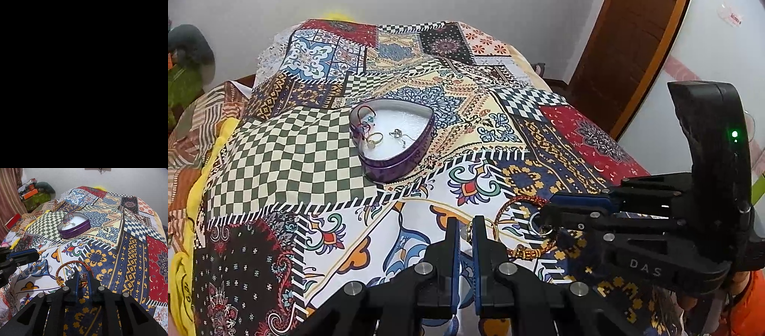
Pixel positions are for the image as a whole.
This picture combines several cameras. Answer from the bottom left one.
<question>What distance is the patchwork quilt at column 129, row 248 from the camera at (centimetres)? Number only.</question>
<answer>17.4</answer>
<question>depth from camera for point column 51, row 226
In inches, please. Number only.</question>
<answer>11.5</answer>
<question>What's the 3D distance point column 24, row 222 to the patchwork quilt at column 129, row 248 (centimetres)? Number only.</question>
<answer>95.4</answer>
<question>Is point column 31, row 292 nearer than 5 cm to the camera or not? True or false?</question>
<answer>False</answer>
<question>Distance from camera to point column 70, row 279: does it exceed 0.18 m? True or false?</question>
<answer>False</answer>
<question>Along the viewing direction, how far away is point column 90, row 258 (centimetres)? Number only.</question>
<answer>15.4</answer>
